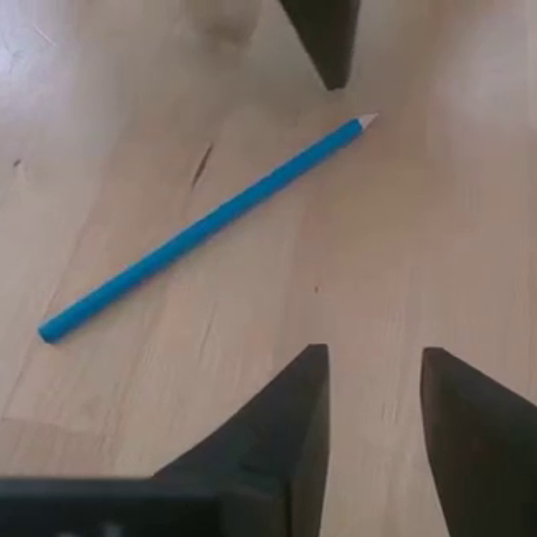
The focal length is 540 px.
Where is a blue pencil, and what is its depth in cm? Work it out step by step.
Location: (319, 151)
Endpoints: (42, 337), (376, 115)
Apparent size = √((376 − 42)² + (337 − 115)²) = 401 px
Actual size ≈ 17.1 cm
Distance = focal length × actual size ÷ apparent size = 540 × 17.1 ÷ 401 = 23.0 cm
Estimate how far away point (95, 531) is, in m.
0.036
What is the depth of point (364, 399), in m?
0.192
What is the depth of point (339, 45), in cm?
23.9
